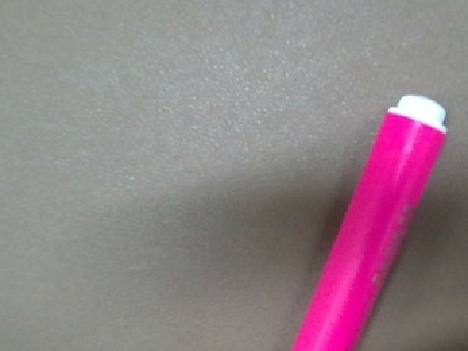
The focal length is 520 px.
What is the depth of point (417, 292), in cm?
13.7
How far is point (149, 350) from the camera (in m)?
0.144
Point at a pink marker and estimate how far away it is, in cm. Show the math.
Position in the image: (410, 135)
Endpoints: (308, 311), (360, 333)
Size in the image = sqrt((360 - 308)**2 + (333 - 311)**2) = 56 px
True size ~ 1.4 cm
Depth = focal length * true size / size in the image = 520 * 1.4 / 56 = 13.0 cm
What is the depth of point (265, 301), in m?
0.140
